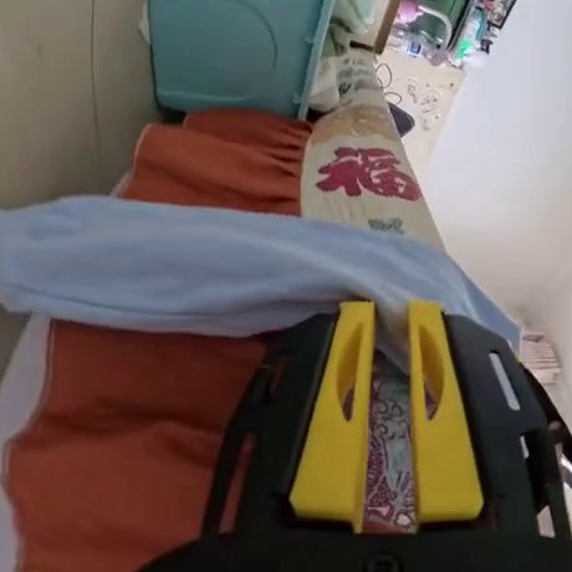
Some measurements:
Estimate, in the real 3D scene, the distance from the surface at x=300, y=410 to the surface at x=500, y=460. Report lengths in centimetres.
They're about 4.7 cm apart.
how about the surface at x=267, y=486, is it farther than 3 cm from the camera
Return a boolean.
True
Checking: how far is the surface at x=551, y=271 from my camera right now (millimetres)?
Approximately 2668 mm.
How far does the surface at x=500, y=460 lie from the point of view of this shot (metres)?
0.057 m from the camera.
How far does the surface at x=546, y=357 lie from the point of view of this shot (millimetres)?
Around 2552 mm.
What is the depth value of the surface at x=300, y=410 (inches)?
Approximately 3.2 in.
